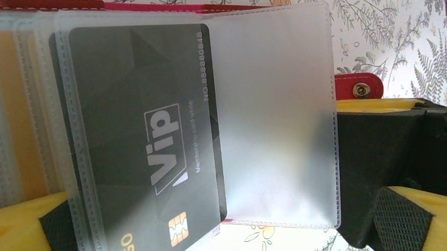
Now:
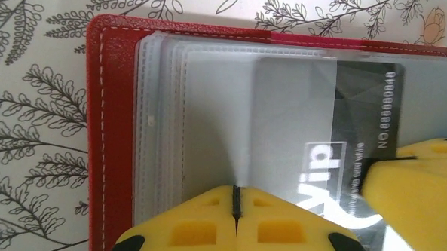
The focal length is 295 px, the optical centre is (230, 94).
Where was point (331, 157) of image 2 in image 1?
[170, 121]
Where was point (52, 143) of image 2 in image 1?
out of view
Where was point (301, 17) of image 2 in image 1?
out of view
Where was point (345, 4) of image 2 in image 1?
out of view
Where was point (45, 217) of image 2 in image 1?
out of view
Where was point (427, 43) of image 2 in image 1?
hidden
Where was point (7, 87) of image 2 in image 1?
out of view
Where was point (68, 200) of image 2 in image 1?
out of view
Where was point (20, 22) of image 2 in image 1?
out of view
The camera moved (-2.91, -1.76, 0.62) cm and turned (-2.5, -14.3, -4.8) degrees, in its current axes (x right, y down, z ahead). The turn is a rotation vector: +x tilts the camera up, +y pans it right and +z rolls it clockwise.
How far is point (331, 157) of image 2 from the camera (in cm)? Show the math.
Same point in image 1: (170, 121)
Lens distortion: small
Without the rotation = (170, 121) rotated by (2.5, 14.3, 4.8) degrees = (243, 106)
Disparity in x = 243 − 331 = -88 px
Pixels from centre = 243 − 230 = 13 px
Depth = (focal length × move right − pixels from centre × move ahead) ÷ disparity = (295 × (-2.91) − 13 × 0.62) ÷ (-88) = (-858.45 − 8.06) ÷ (-88) = -866.51 ÷ (-88) = 9.8 cm
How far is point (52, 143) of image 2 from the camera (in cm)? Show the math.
Same point in image 1: out of view, so can't triangulate
Depth by eye ≈ 8.2 cm
